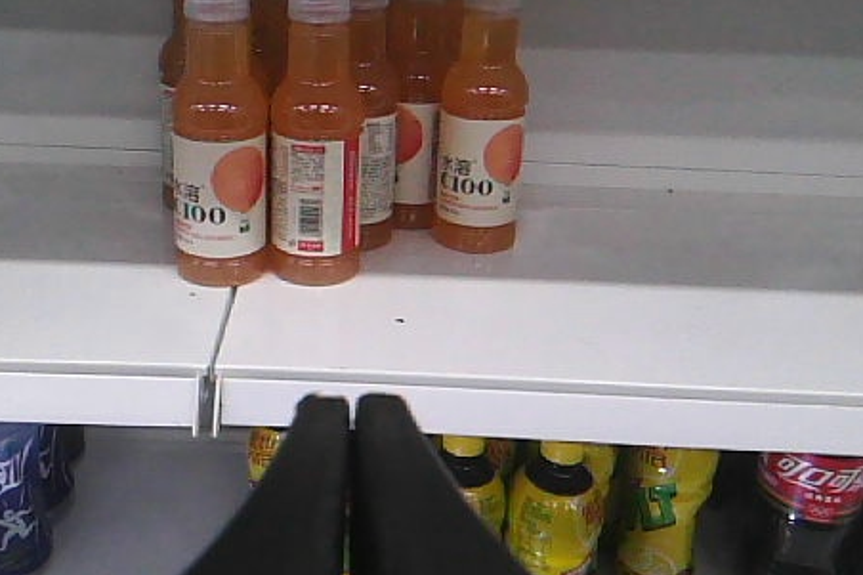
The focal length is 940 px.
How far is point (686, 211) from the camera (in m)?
0.807
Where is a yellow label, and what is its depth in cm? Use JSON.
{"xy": [552, 530], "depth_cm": 66.4}
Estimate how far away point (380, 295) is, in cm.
64.4
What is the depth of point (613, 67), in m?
0.824
